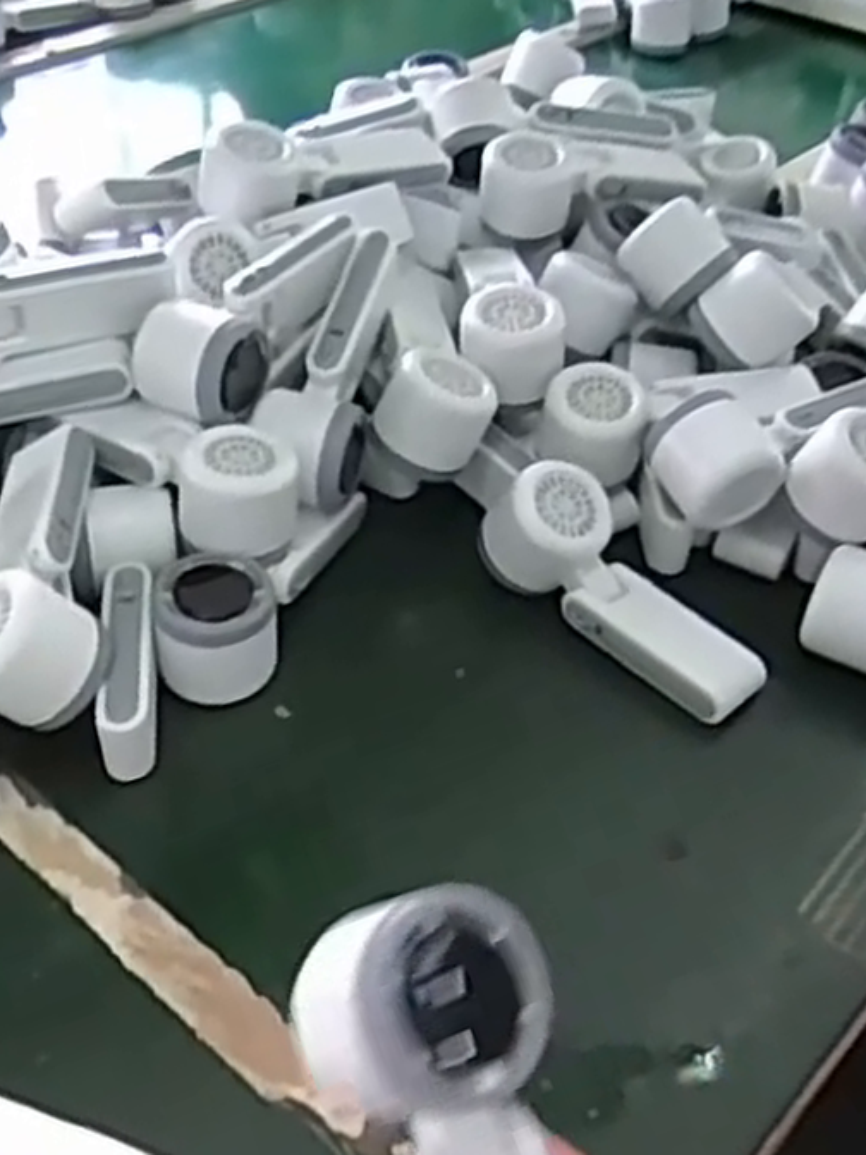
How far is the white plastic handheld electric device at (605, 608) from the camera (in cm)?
66.0
